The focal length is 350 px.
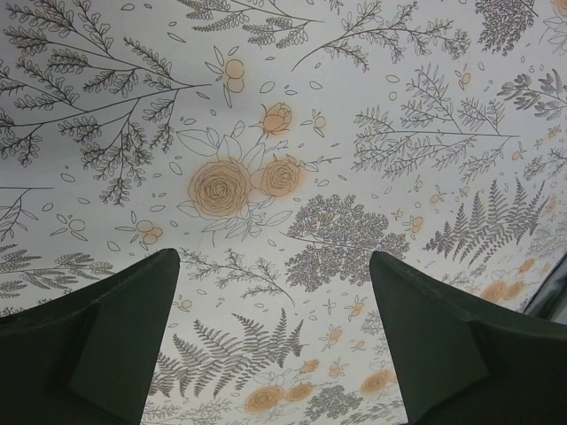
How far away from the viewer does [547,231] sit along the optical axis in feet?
1.272

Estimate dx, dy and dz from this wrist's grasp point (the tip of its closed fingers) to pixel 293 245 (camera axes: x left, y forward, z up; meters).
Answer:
(-0.014, 0.114, -0.005)

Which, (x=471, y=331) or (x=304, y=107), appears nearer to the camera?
(x=471, y=331)

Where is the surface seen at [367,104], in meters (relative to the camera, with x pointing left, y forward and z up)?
(-0.060, 0.228, 0.073)

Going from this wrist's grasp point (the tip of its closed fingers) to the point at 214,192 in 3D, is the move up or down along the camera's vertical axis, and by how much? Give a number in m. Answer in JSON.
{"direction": "up", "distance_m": 0.033}

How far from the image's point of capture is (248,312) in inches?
11.02

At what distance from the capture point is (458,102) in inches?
9.99

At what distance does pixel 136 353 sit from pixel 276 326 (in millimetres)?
204

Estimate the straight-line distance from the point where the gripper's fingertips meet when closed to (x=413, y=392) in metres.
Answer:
0.072

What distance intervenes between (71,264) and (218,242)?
9.0 centimetres

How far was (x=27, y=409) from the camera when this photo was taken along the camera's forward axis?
0.065 meters

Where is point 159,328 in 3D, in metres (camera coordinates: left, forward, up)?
(0.044, 0.129, -0.042)

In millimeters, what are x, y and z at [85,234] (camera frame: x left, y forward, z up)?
(112, 202, -11)

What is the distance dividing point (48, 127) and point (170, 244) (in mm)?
94

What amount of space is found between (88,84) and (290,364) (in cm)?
28.5

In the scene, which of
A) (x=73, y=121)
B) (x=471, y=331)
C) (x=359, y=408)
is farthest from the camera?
(x=359, y=408)

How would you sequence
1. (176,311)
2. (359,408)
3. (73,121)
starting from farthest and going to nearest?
1. (359,408)
2. (176,311)
3. (73,121)

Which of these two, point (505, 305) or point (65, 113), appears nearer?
point (65, 113)

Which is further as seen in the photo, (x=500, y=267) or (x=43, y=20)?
(x=500, y=267)

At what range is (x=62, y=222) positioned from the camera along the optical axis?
0.194 metres

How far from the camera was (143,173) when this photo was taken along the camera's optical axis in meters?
0.198

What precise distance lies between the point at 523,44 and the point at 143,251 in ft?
0.997

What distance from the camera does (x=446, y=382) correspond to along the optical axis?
84 millimetres

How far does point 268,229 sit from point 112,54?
141mm

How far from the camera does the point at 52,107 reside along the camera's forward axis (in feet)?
0.547

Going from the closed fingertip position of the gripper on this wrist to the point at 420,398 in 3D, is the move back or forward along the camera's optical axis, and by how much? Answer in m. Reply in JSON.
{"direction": "back", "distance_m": 0.050}

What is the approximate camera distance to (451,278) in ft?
1.188
